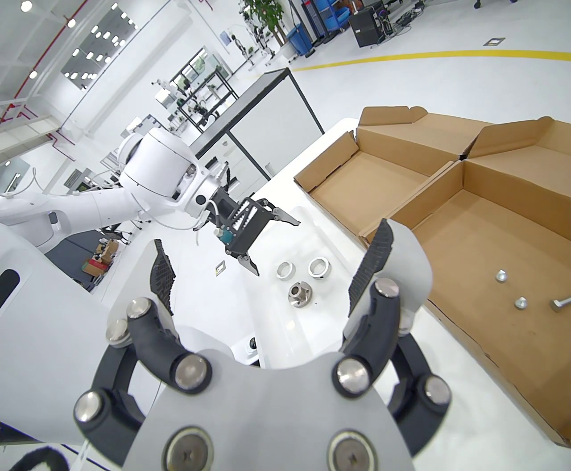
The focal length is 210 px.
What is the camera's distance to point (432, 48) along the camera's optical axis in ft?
6.309

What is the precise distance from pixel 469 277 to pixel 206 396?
39.5 centimetres

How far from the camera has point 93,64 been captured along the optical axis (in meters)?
4.315

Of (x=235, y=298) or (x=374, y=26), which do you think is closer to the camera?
(x=235, y=298)

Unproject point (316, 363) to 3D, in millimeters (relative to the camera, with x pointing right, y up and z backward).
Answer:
(13, -38, -59)

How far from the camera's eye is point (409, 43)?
2.260m

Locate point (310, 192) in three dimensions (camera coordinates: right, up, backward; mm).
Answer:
(113, 111, -645)

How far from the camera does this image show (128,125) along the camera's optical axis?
5.010 metres

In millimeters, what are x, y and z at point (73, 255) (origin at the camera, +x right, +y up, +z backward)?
(-3509, -458, -3730)

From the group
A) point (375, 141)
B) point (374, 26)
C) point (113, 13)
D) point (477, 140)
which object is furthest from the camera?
point (113, 13)

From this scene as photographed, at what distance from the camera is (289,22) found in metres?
4.204

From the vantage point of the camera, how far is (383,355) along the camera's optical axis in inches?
2.39

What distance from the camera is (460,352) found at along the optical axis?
259 millimetres

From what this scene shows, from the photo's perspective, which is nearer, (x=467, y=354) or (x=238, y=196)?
(x=467, y=354)

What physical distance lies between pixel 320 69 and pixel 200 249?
11.710 ft

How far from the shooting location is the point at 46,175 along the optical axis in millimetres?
4899

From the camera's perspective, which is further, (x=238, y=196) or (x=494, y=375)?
(x=238, y=196)

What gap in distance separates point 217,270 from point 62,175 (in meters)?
5.766

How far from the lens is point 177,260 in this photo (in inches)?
104.74

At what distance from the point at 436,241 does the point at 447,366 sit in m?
0.194

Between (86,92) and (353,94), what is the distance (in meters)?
5.669

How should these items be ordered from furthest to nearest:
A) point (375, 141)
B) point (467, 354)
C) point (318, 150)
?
point (318, 150) → point (375, 141) → point (467, 354)

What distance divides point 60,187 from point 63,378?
22.855 ft
